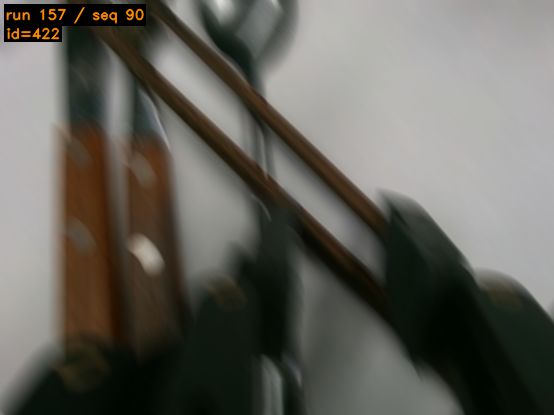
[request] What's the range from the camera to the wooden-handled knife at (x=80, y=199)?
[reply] about 113 millimetres
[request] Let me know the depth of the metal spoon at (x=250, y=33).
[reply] about 137 millimetres
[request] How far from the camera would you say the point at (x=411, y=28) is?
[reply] about 140 millimetres
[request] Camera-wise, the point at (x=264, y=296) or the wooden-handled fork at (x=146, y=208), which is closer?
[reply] the point at (x=264, y=296)
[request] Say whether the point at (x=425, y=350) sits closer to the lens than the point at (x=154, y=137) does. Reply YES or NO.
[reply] YES
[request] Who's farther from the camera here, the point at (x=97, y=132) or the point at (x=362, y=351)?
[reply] the point at (x=97, y=132)
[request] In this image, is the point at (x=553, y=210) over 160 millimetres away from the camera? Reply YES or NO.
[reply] NO
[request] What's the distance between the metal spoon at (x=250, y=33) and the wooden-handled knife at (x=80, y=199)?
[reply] about 81 millimetres
